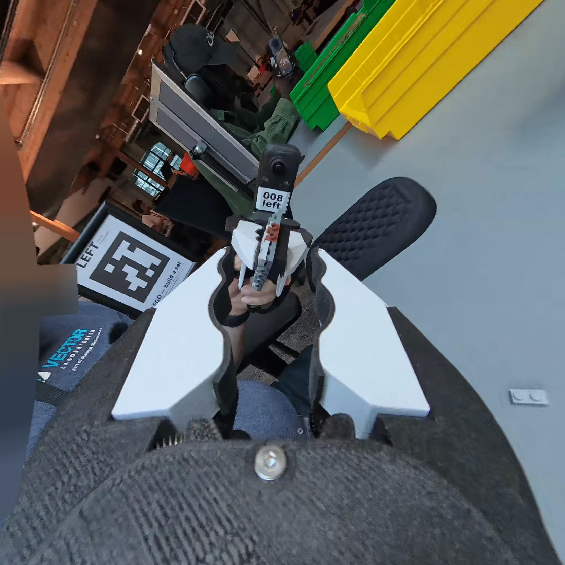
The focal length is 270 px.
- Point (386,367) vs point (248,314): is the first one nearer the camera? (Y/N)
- Y
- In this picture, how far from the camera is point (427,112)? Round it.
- about 0.40 m
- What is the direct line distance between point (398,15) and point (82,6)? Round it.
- about 5.24 m
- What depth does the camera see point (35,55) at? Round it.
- about 3.69 m
